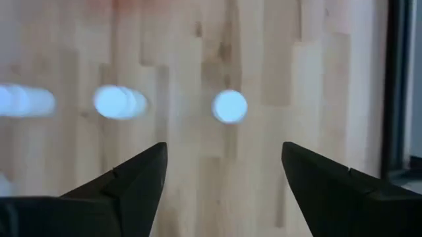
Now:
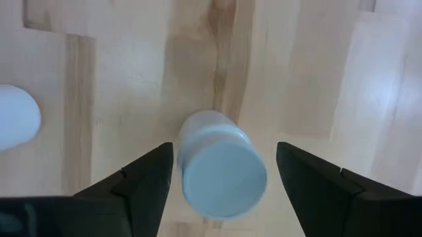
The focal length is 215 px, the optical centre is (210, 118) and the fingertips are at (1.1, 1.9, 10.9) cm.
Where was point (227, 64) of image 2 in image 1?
[230, 73]
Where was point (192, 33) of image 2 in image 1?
[213, 59]
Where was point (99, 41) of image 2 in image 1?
[170, 68]
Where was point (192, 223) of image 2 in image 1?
[221, 157]
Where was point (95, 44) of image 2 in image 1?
[169, 70]
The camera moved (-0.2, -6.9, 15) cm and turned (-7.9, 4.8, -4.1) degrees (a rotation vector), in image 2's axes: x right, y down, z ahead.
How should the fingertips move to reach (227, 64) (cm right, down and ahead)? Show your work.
Same point in image 1: (230, 73)
Lens distortion: small
With the camera's turn undone = (230, 73) rotated by (7.9, -4.8, 4.1) degrees = (217, 42)
Shift in y = 42 - 64 = -22 px
Pixels from centre = 42 - 118 = -76 px
Depth = (focal length * move down - pixels from centre * move ahead) / shift = (215 * (-6.9) - (-76) * 15) / (-22) = (-1483.5 - (-1140)) / (-22) = -343.5 / (-22) = 15.6 cm
Right of the camera = (x - centre x) * depth / focal length = (227 - 210) * 15.6 / 215 = 1.2 cm
Down from the camera = (y - centre y) * depth / focal length = (64 - 118) * 15.6 / 215 = -3.9 cm
From the fingertips = (right, down, depth) - fingertips = (1.2, -3.9, 15.6) - (1.1, 1.9, 10.9) = (0.1, -5.8, 4.7) cm
Between the fingers? no
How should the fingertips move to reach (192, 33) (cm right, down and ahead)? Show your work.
Same point in image 1: (213, 59)
Lens distortion: small
With the camera's turn undone = (213, 59) rotated by (7.9, -4.8, 4.1) degrees = (200, 25)
Shift in x = 200 - 192 = 8 px, too small to triangulate
Estimated depth ~ 14.4 cm
Right of the camera = (x - centre x) * depth / focal length = (192 - 210) * 14.4 / 215 = -1.2 cm
Down from the camera = (y - centre y) * depth / focal length = (33 - 118) * 14.4 / 215 = -5.7 cm
From the fingertips = (right, down, depth) - fingertips = (-1.2, -5.7, 14.4) - (1.1, 1.9, 10.9) = (-2.3, -7.6, 3.5) cm
Between the fingers? no
